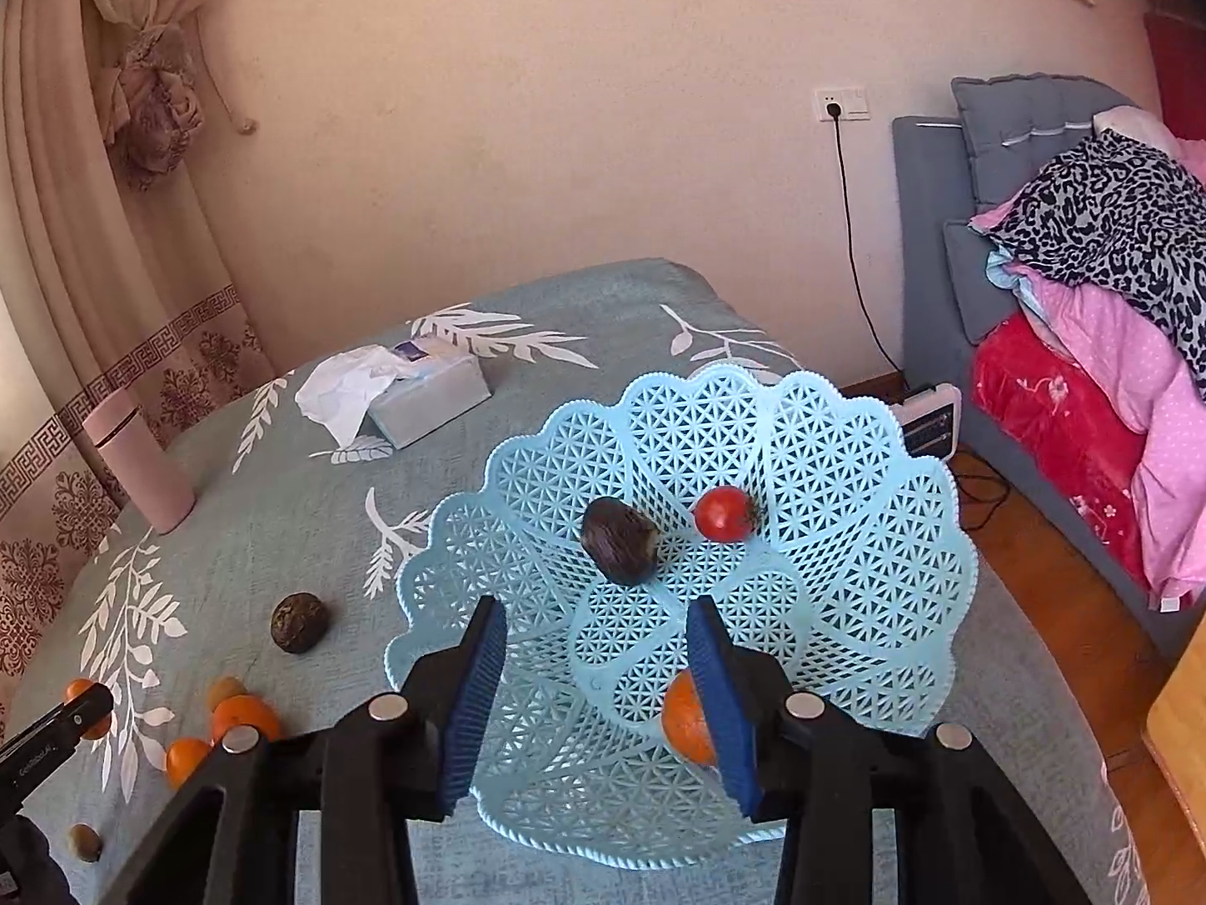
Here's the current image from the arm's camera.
Of the light blue lattice basket at (854, 581) and the orange at (682, 716), which sits deeper in the scene? -> light blue lattice basket
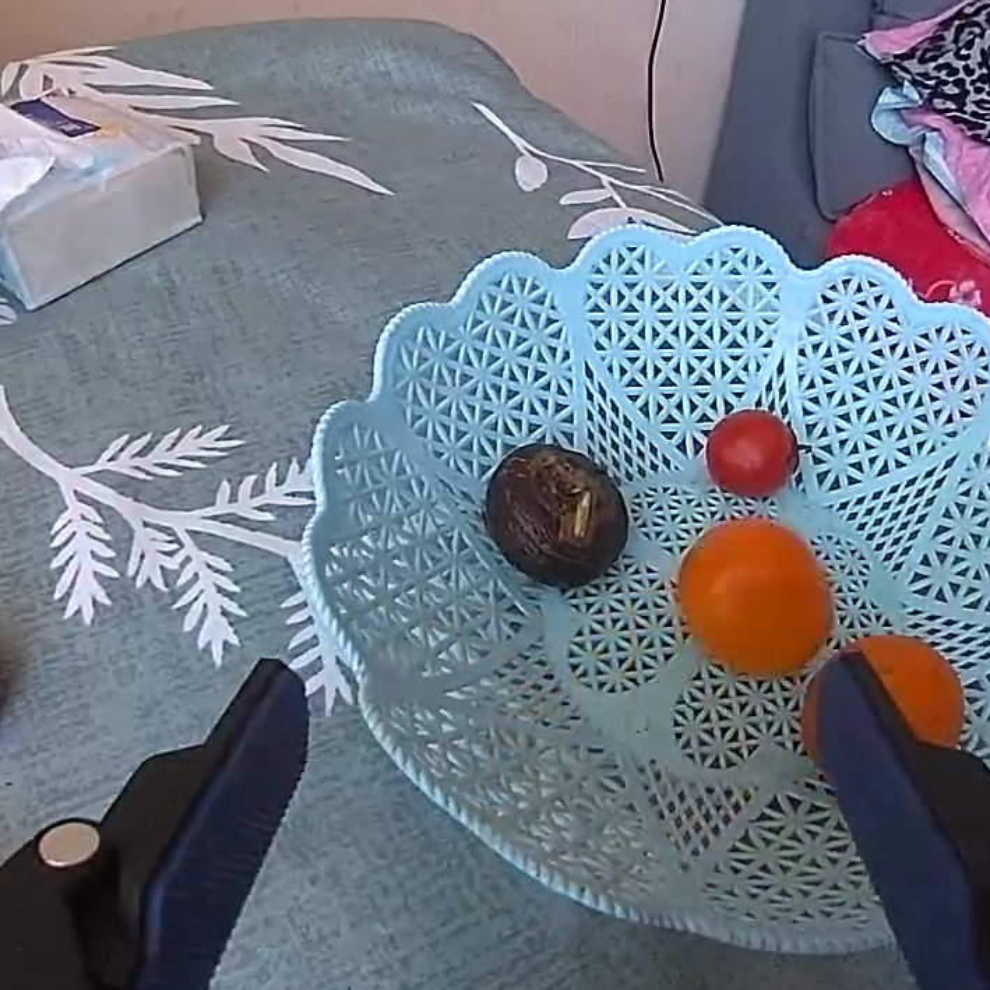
Of the tissue box at (131, 191) and the light blue lattice basket at (627, 772), which sits deeper in the scene? -> tissue box
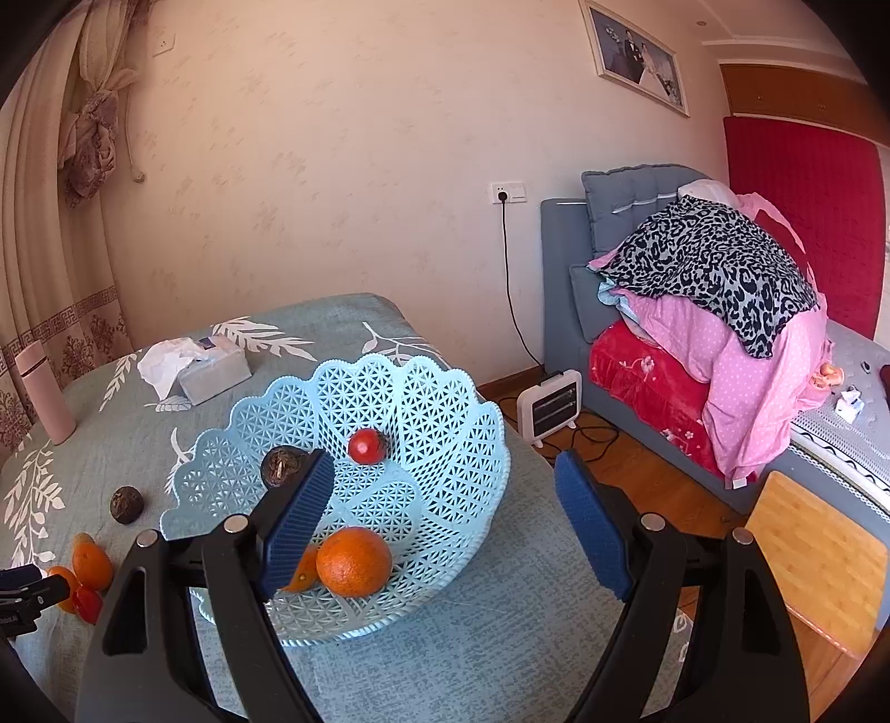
Of the red tomato at (366, 445) and the orange at (354, 563), which sits deeper in the scene? -> red tomato
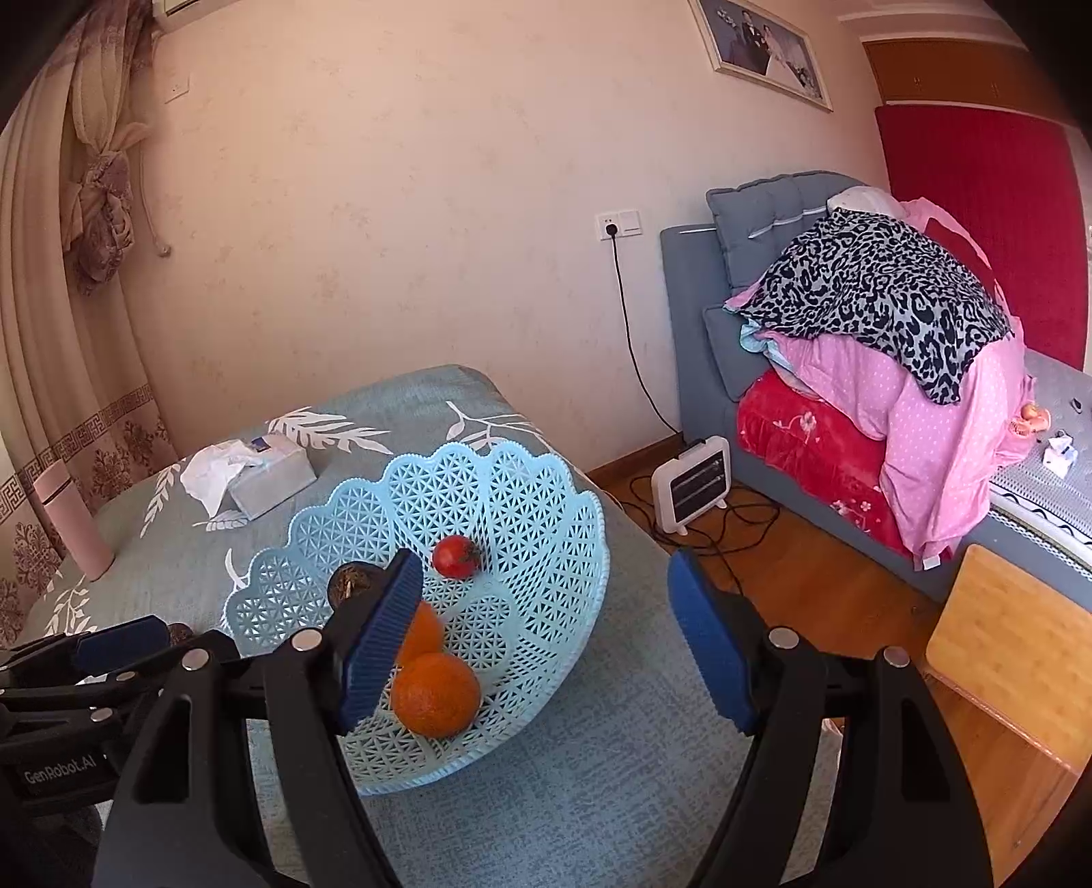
Of the small heater at (691, 482) and the orange at (437, 692), which sits deeper in the scene? -> small heater
